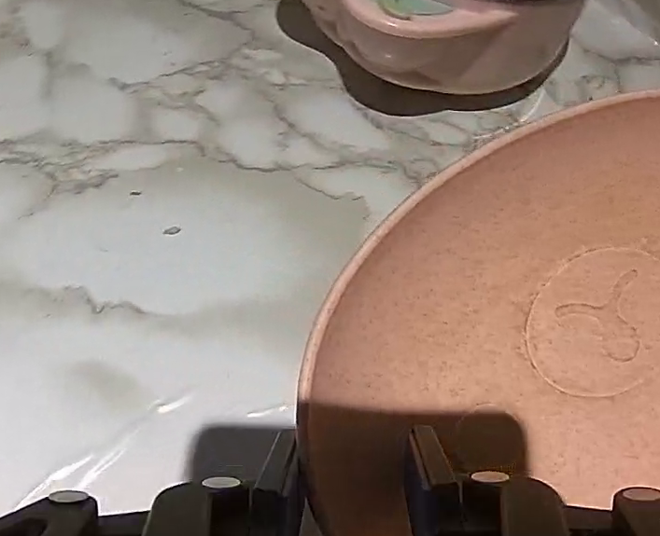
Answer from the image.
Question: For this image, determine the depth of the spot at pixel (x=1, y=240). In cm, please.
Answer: Roughly 25.3 cm.

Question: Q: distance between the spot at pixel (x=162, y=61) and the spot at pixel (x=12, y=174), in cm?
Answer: They're about 8.6 cm apart.

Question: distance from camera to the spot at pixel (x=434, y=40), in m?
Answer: The depth is 0.246 m.

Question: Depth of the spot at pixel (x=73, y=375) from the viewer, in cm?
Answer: It's 23.1 cm away.

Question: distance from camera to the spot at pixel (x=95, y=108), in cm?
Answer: 28.7 cm from the camera.

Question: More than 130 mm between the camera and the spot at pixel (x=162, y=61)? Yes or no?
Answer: yes

